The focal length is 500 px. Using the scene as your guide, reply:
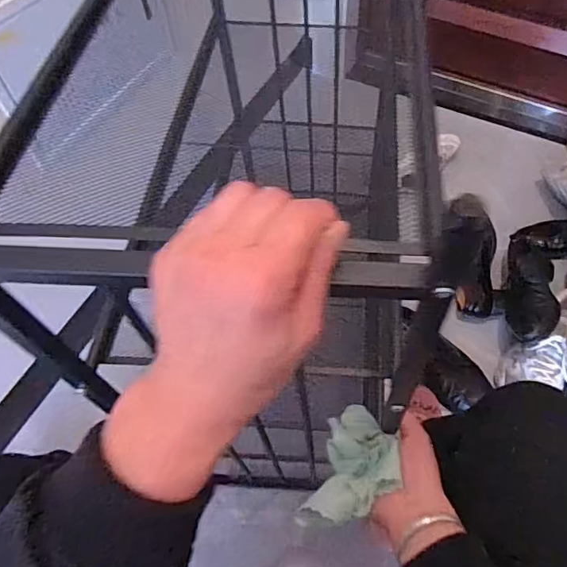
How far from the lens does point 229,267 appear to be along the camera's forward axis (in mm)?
218

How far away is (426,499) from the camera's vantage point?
1.428 ft

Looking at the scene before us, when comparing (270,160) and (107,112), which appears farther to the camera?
(270,160)

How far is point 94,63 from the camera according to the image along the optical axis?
73.2cm

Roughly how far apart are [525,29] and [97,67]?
1.035 metres

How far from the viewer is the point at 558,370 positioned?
83.0 centimetres

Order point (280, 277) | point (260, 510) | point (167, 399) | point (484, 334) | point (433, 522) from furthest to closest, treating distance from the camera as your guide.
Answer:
point (484, 334)
point (260, 510)
point (433, 522)
point (167, 399)
point (280, 277)

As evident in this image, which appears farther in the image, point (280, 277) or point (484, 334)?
point (484, 334)

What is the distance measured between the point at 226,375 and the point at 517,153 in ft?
3.725

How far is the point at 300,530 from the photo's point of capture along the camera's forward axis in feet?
2.660

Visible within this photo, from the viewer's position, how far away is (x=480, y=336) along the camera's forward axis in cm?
93.5

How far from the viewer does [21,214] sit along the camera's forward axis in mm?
707

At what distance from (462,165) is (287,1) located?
2.244 ft

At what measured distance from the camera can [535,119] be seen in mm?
1283

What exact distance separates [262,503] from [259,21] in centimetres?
74.2

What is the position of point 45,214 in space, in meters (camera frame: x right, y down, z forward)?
(-0.329, -0.104, 0.744)

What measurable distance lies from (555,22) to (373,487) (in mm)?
1196

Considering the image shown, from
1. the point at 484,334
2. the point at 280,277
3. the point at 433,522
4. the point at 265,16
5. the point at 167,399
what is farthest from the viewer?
the point at 484,334

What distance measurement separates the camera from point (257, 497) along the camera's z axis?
81.8 cm

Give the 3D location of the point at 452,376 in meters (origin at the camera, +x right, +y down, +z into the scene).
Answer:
(0.305, 0.162, 0.878)

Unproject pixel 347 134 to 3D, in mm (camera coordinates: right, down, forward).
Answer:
(124, -286, 910)

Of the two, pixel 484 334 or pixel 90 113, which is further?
pixel 484 334

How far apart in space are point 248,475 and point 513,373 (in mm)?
497
